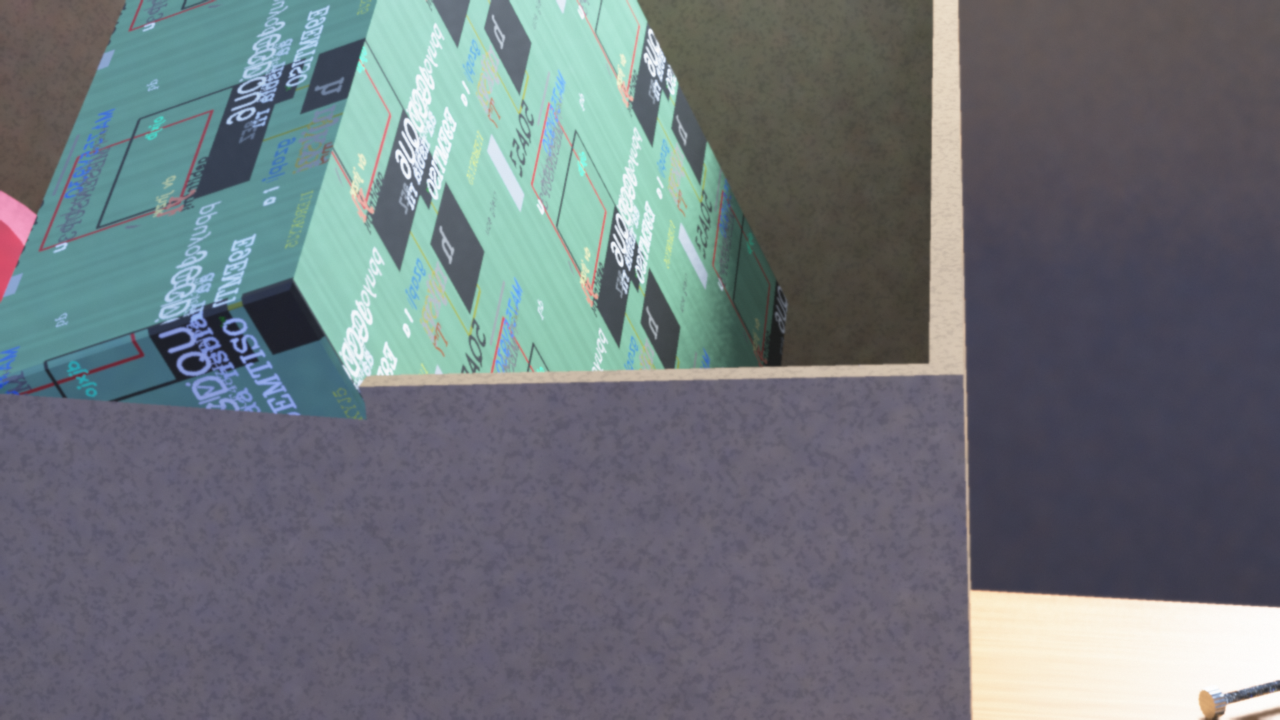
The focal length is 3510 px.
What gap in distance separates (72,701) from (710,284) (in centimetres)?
20.8

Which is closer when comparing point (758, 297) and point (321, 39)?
point (321, 39)

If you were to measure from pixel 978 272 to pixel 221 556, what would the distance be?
62.7 cm

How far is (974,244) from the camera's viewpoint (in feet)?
3.747

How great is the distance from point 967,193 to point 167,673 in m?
0.620

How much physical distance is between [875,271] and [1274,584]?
36.9 centimetres

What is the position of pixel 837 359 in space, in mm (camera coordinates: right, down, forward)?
(47, 0, 838)

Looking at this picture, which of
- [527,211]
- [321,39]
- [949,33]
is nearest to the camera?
[321,39]

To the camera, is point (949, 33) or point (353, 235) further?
point (949, 33)

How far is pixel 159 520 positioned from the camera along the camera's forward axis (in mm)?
544

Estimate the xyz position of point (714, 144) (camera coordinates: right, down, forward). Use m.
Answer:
(0.017, -0.051, 0.823)

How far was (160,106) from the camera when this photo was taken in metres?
0.593

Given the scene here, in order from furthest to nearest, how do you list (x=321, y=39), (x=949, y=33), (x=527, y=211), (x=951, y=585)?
(x=949, y=33), (x=527, y=211), (x=321, y=39), (x=951, y=585)

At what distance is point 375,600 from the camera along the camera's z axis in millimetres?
546

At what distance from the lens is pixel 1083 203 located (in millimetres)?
1128

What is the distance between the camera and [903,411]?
1.733 feet

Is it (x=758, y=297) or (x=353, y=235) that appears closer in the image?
(x=353, y=235)

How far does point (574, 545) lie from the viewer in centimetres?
54.0

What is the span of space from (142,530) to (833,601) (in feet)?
0.353

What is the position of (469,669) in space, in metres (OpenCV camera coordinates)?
(-0.027, 0.048, 0.548)

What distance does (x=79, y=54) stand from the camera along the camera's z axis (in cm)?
82.9

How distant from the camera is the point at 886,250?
828 millimetres

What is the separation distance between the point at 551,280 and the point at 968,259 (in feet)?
1.734
